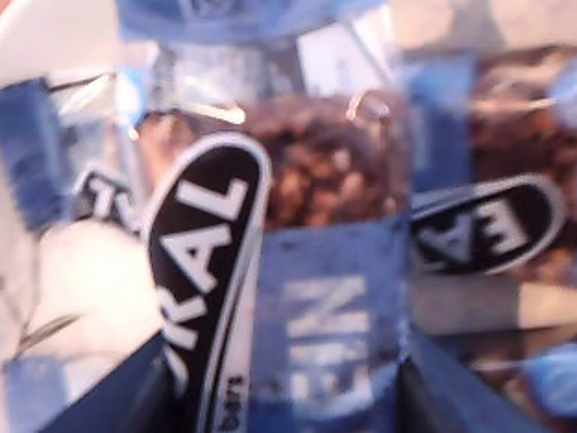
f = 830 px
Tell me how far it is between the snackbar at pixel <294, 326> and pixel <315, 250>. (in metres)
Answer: 0.010 m
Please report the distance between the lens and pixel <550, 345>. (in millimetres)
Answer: 138 mm
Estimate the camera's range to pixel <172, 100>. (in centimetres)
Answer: 10.5 cm
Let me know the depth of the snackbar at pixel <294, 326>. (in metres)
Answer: 0.108 m
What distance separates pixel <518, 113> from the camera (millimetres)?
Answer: 129 mm
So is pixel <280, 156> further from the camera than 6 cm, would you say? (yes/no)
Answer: Yes
